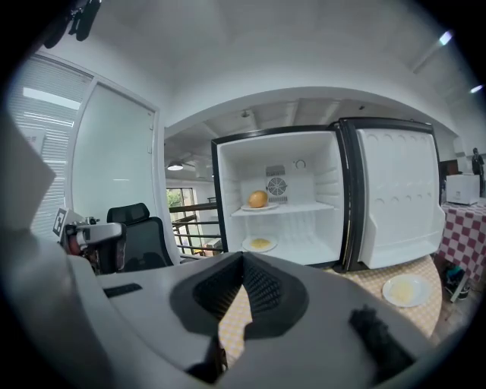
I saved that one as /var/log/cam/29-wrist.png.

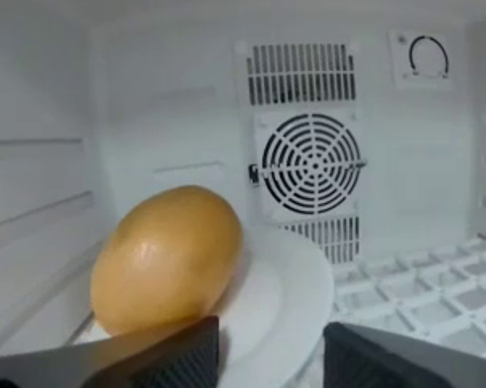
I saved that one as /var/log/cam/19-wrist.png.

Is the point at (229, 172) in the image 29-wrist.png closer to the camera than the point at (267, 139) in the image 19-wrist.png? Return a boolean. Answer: false
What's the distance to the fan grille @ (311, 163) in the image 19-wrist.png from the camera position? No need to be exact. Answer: approximately 7 inches
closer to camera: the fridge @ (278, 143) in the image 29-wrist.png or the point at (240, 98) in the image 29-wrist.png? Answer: the fridge @ (278, 143) in the image 29-wrist.png
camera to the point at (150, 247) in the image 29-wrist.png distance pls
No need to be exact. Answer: approximately 26 inches
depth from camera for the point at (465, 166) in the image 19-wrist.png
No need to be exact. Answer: approximately 7 inches
